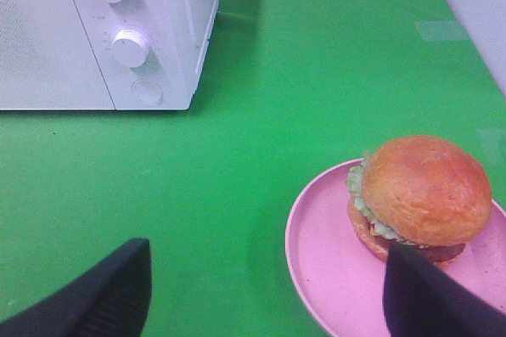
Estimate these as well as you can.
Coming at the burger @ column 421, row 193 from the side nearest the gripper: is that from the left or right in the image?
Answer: Left
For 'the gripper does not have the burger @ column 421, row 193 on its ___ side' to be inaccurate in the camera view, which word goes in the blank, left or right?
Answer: Right
